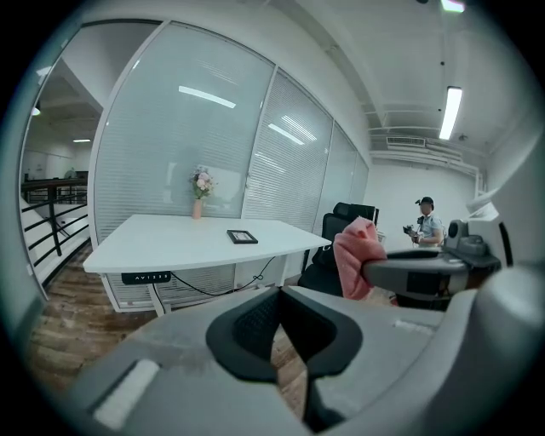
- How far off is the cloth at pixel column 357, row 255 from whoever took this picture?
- 12.3 centimeters
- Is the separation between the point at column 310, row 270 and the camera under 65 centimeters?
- no
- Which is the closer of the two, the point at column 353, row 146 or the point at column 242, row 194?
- the point at column 242, row 194
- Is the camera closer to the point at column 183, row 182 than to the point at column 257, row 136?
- yes
